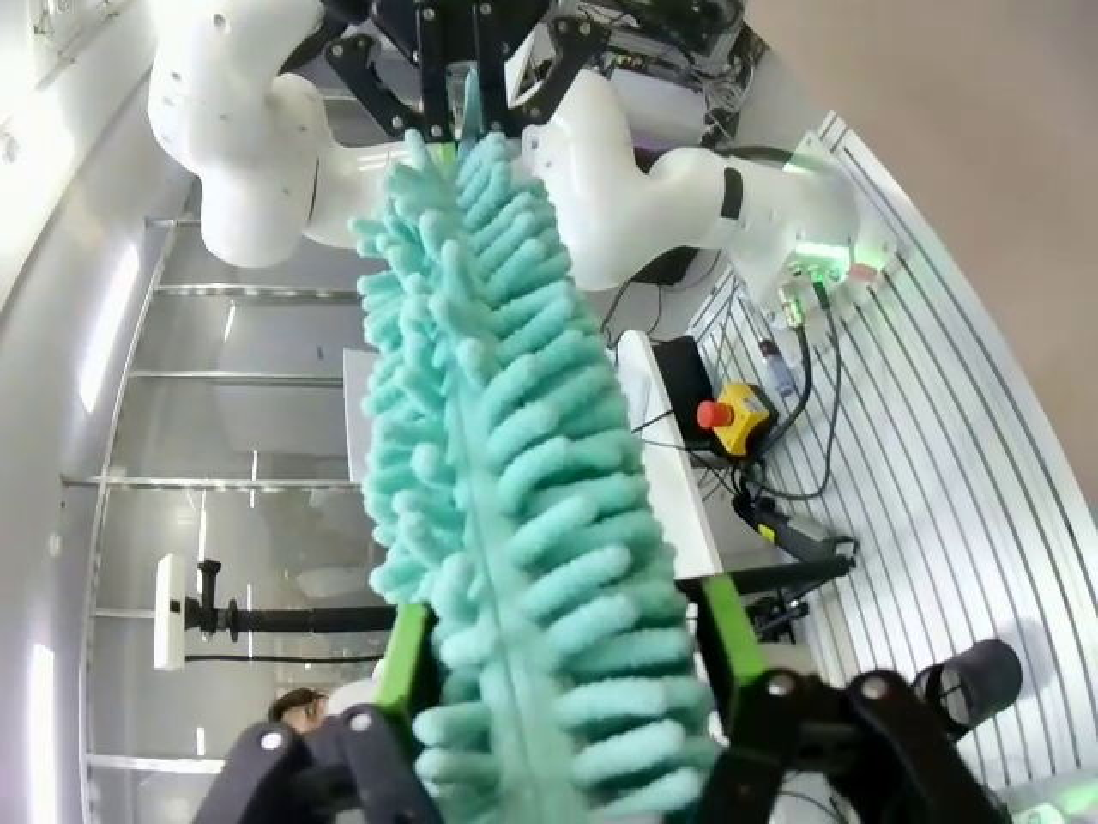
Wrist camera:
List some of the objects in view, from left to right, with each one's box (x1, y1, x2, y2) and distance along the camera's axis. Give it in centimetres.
1. black cylinder: [230, 604, 396, 633]; 41.2 cm
2. red emergency stop button: [697, 402, 734, 429]; 84.1 cm
3. black cylinder: [729, 554, 854, 596]; 53.2 cm
4. black cylinder: [913, 639, 1023, 740]; 43.8 cm

